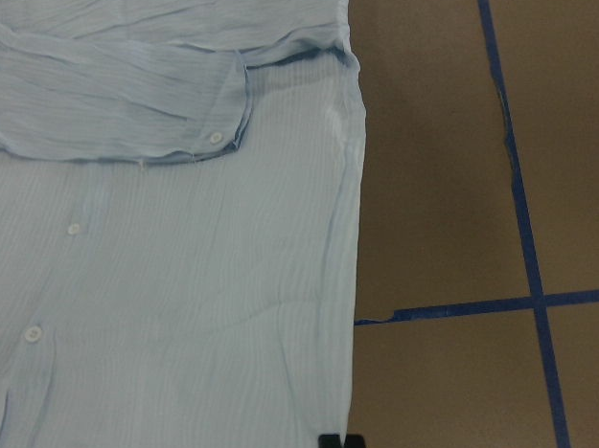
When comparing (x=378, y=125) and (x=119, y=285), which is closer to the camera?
(x=119, y=285)

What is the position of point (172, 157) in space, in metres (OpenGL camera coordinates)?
(-0.116, 0.061, -0.404)

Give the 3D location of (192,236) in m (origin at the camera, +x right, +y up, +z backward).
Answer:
(-0.090, -0.011, -0.373)

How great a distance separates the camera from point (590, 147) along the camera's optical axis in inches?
14.93

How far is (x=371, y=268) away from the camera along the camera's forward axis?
0.39 meters

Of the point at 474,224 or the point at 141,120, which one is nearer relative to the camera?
the point at 474,224

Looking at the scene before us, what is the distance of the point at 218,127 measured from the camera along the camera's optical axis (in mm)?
398

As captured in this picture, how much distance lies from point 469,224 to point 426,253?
0.148ft

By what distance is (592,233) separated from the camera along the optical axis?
36.7 centimetres

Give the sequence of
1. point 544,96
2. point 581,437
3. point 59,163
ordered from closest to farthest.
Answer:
point 581,437
point 544,96
point 59,163

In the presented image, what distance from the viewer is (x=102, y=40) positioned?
47.5 centimetres

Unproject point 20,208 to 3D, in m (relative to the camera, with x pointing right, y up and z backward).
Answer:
(-0.260, 0.015, -0.415)

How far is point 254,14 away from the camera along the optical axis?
43.3cm

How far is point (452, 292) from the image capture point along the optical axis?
0.38 m

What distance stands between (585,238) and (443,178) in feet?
0.41

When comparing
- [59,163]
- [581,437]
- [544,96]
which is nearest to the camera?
[581,437]

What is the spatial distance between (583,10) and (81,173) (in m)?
0.49

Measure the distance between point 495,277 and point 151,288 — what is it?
28.8 cm

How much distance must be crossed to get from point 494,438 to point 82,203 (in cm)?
40.8

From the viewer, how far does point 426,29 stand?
421 millimetres

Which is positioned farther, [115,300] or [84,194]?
[84,194]

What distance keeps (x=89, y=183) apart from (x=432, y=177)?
0.32 meters

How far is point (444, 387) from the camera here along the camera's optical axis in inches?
14.38
